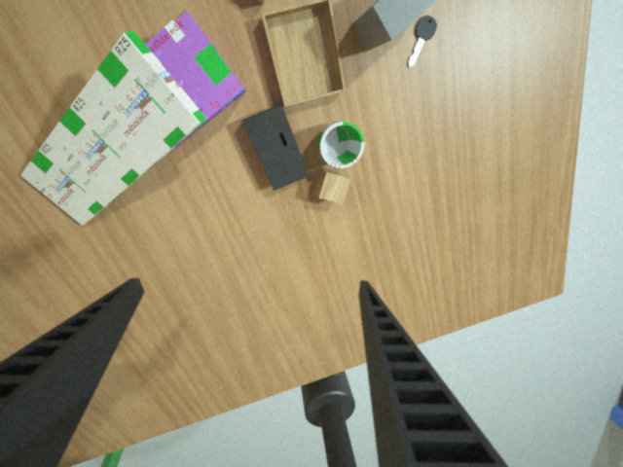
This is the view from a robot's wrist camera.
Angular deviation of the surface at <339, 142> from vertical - 90°
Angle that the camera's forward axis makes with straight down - 25°
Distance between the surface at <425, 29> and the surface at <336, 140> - 0.147m
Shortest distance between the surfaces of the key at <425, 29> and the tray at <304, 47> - 0.079m
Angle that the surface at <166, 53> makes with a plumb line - 90°
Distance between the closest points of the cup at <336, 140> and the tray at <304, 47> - 0.027m
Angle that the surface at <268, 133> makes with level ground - 0°
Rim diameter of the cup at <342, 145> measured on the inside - 0.042m
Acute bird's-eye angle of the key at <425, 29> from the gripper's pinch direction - 69°
